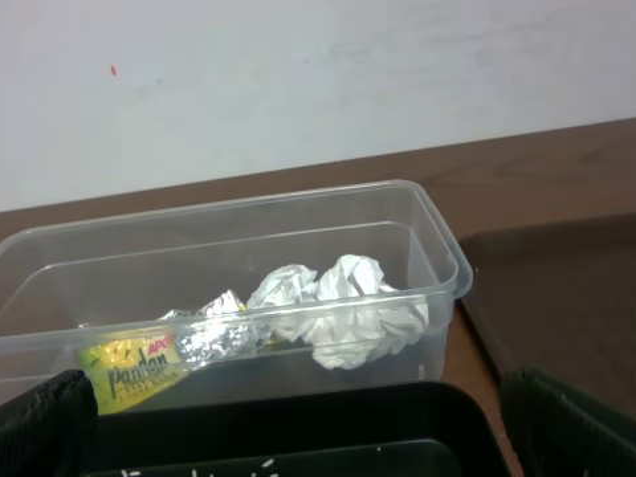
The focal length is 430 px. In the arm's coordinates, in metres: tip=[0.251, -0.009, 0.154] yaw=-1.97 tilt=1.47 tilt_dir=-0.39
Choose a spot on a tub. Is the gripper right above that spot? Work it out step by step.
Tub: at (186, 259)
Where the gripper would land: below the picture
Offset right in the picture ≈ -0.100 m
Offset up in the picture ≈ 0.224 m
Picture right, in the arm's axes = (cos(yaw), sin(yaw)) = (cos(-1.97), sin(-1.97)) = (-0.389, -0.921)
Picture up, in the arm's axes = (-sin(yaw), cos(yaw)) = (0.921, -0.389)
Move = offset right × picture right + offset up × picture up = -0.100 × (-0.389, -0.921) + 0.224 × (0.921, -0.389) = (0.245, 0.005) m
New position = tip + move = (0.251, -0.009) + (0.245, 0.005) = (0.496, -0.004) m
Length of the move = √(0.245² + 0.005²) = 0.245 m
Lined up (within 0.02 m)? 0.245 ≥ 0.02, so no
